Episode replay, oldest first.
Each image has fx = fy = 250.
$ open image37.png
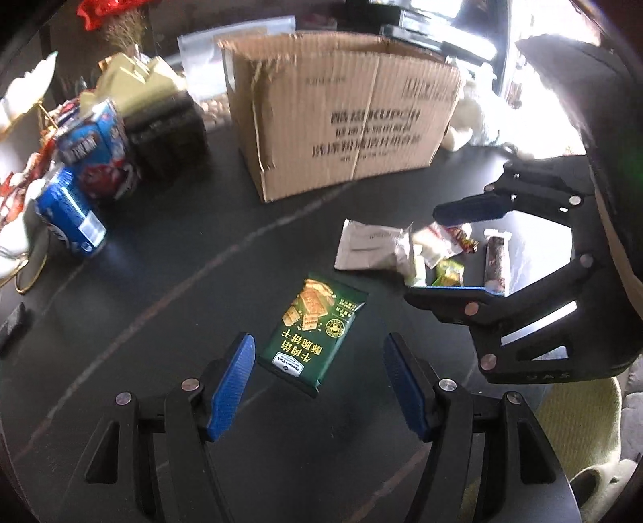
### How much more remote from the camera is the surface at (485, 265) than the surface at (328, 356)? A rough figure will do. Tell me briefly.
Around 6cm, I think.

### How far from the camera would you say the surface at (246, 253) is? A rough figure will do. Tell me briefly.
Around 21cm.

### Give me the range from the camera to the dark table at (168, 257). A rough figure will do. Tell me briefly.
That's 21cm.

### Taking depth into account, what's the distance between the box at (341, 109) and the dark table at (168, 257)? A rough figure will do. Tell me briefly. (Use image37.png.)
Approximately 21cm.

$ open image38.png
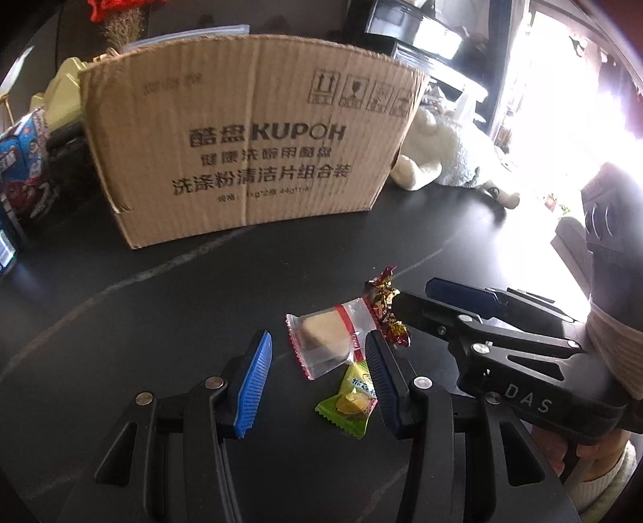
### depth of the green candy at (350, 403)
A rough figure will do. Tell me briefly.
12cm.

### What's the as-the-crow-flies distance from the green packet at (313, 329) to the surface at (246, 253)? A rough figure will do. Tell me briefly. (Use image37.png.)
I'd say 9cm.

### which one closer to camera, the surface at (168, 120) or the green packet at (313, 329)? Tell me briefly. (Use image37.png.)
It's the green packet at (313, 329).

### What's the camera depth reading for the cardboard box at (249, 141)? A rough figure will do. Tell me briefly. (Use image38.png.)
Depth: 13cm.

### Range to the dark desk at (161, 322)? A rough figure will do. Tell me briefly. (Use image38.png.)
It's about 14cm away.

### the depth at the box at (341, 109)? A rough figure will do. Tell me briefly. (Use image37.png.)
It's 17cm away.

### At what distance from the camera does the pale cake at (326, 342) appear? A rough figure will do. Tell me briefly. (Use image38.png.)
14cm from the camera.

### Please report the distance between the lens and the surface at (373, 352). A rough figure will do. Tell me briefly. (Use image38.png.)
Depth: 10cm.

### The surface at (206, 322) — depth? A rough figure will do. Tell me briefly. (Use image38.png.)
15cm or so.

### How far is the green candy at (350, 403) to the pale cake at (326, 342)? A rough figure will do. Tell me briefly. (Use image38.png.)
I'd say 4cm.

